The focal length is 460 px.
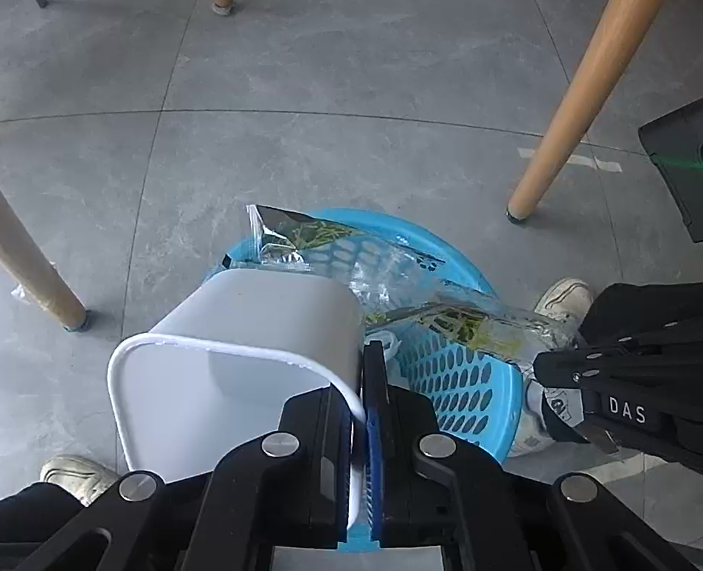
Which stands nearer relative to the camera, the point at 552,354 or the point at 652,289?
the point at 552,354

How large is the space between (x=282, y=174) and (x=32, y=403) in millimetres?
496

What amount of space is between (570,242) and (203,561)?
73.8 cm

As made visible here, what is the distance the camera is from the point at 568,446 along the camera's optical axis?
0.58 meters

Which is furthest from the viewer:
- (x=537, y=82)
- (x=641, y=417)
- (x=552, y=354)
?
(x=537, y=82)

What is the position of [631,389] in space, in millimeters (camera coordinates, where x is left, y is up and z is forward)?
(-93, -37, 129)

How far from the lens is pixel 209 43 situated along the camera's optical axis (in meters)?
0.71

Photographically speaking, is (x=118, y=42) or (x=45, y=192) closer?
(x=45, y=192)

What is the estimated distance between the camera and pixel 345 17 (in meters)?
0.77

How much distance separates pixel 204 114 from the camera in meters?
0.66

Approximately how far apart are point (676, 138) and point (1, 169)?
0.86m

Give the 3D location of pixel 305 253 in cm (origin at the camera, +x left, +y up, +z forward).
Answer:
(2.1, 1.5, 20.7)

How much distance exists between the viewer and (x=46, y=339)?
1.732 feet

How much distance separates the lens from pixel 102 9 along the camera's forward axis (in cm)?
71.0

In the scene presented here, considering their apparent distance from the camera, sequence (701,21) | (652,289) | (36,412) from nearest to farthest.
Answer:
(652,289) → (36,412) → (701,21)

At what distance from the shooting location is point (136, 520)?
6.1cm

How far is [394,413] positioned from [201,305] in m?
0.06

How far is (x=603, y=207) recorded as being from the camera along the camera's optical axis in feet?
2.34

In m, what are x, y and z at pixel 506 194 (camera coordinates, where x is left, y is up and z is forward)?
(-0.249, 0.144, 0.688)

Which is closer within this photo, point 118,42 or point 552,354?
point 552,354

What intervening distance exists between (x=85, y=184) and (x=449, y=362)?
22.77 inches

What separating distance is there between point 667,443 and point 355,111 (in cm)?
67.9

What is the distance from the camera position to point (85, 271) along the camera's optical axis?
0.56m
